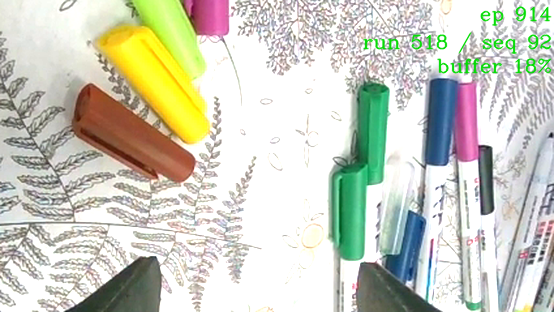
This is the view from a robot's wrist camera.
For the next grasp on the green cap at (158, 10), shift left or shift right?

left

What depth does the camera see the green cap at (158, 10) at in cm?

16

